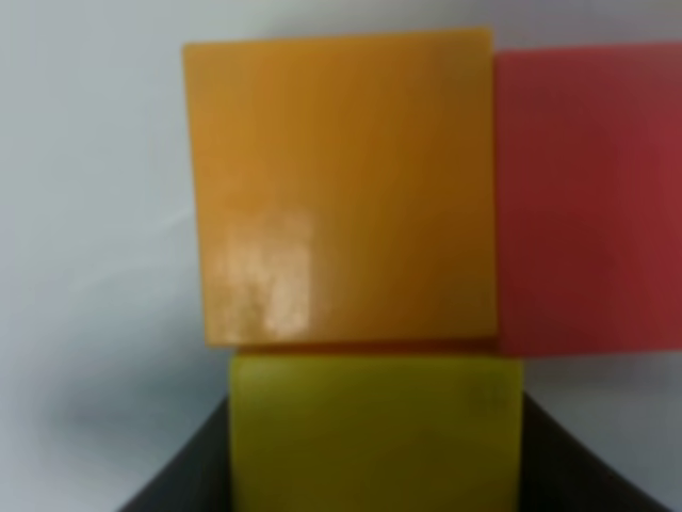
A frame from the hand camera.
Which has the lower depth value, the surface at (32, 75) or the yellow cube located at (375, 432)? yellow cube located at (375, 432)
Depth reading at the orange cube located at (341, 187), in mm? 89
Determine the distance from the yellow cube located at (375, 432) to the orange cube located at (341, 187). I need it in mm. 37
Am I right that the red cube located at (588, 196) is closer to the camera than the surface at (59, 25), or not? (Y/N) Y.
